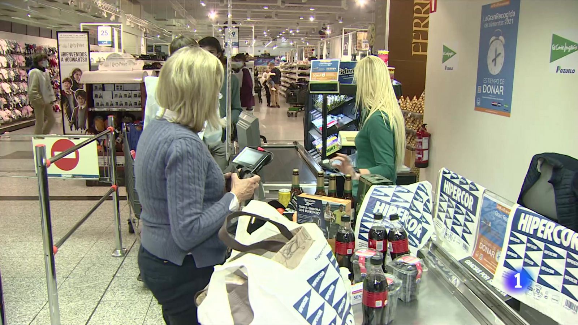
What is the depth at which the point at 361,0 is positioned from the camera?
12.1 m

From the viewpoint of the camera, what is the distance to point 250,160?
208 cm

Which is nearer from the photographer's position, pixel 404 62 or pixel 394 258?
pixel 394 258

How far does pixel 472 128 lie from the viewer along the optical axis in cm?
475

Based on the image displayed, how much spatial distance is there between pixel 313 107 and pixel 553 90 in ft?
10.1

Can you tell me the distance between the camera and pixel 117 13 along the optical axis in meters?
13.4

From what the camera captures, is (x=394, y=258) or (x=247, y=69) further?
(x=247, y=69)

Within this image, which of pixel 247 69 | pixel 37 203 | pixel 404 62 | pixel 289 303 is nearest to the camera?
pixel 289 303

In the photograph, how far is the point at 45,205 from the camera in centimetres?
246

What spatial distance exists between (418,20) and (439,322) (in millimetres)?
6813

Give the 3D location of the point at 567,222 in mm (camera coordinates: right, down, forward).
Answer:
(1424, 309, 2283)

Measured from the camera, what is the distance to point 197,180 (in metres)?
1.47

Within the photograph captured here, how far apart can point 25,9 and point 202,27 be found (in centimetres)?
1626

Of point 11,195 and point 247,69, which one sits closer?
point 11,195

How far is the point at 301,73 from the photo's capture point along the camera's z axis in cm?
2036

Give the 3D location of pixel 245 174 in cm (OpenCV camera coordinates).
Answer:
(-18, 5, 191)

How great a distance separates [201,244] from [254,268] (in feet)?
2.03

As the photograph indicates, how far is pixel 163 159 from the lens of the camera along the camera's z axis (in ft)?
4.84

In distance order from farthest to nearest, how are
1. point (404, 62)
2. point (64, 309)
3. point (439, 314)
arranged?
point (404, 62) > point (64, 309) > point (439, 314)

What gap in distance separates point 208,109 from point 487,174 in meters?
3.67

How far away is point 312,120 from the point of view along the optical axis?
19.2 ft

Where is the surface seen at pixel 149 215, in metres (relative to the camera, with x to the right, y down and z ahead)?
(-0.50, 0.19, 1.59)

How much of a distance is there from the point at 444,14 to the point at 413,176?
96.3 inches
